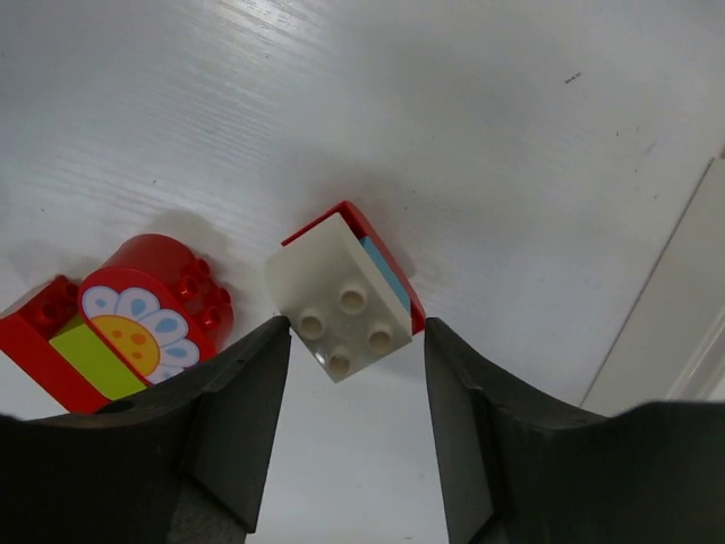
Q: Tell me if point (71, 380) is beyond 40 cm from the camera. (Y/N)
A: N.
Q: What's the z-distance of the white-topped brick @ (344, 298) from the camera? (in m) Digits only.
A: 0.142
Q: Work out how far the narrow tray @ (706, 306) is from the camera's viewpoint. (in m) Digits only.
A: 0.174
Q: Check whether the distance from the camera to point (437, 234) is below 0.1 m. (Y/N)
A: N.
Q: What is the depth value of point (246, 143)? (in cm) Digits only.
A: 17.4
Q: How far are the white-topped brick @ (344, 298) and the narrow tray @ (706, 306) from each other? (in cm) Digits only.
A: 14.5
